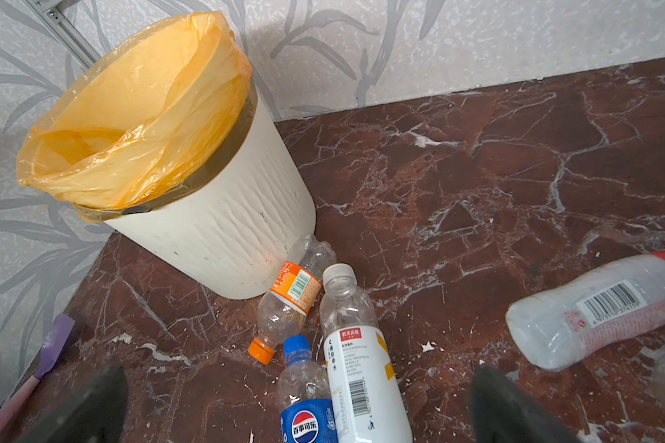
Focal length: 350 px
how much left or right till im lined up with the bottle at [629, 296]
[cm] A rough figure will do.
Right by 27 cm.
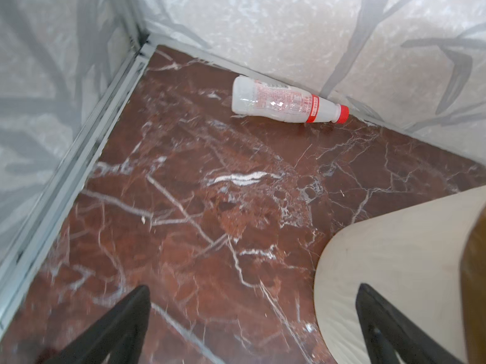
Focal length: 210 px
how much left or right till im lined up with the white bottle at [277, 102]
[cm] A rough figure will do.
Right by 4 cm.
